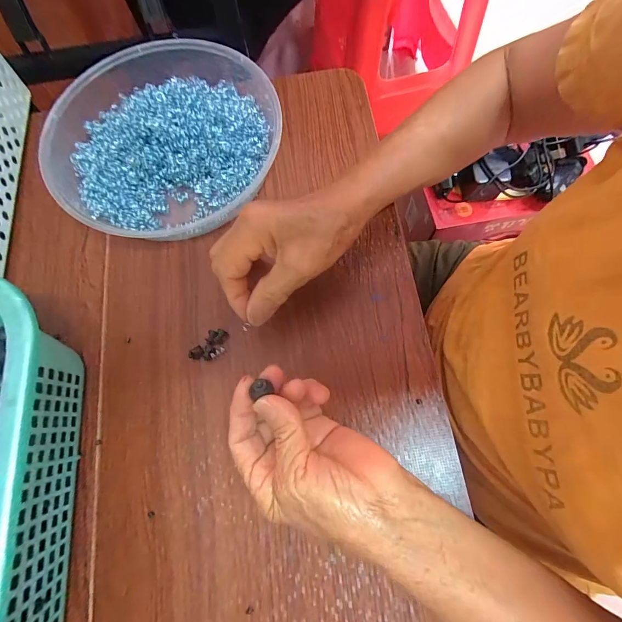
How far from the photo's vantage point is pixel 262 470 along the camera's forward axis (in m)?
0.206

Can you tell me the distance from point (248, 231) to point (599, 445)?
23.1 centimetres

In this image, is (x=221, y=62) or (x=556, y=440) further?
(x=221, y=62)

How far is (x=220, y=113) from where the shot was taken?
30.9 centimetres

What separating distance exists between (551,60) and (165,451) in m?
0.425

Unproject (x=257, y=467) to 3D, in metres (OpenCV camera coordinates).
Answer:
(-0.034, 0.098, 0.207)

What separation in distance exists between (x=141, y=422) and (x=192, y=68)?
1.196 ft

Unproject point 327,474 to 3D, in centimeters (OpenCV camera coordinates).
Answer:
(0.9, 9.2, 18.7)

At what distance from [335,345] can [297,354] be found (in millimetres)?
34

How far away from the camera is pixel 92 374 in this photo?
284mm

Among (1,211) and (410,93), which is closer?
(1,211)

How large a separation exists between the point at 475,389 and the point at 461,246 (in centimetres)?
22.9

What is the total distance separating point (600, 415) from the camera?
176 mm

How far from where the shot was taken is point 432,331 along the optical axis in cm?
34.4

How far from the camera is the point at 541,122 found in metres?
0.263

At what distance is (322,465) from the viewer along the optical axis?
19.0 centimetres

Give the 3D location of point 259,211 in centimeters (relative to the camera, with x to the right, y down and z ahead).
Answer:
(-3.2, -6.2, 20.6)

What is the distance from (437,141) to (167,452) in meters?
0.329

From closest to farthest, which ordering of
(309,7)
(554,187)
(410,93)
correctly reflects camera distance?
(554,187), (410,93), (309,7)

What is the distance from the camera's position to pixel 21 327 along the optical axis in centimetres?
19.6

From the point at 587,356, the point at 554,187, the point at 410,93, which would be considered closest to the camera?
the point at 587,356

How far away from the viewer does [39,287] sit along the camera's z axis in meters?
0.310

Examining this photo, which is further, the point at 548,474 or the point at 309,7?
the point at 309,7
